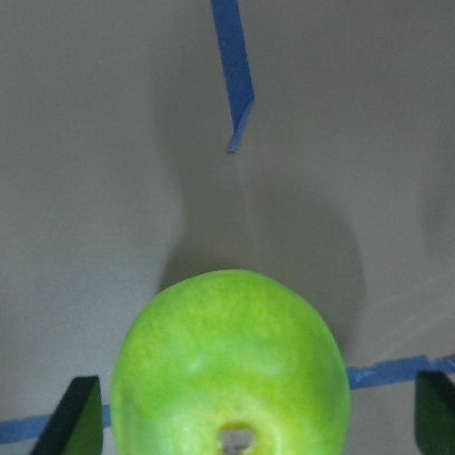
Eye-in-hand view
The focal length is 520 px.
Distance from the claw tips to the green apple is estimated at 13 mm.
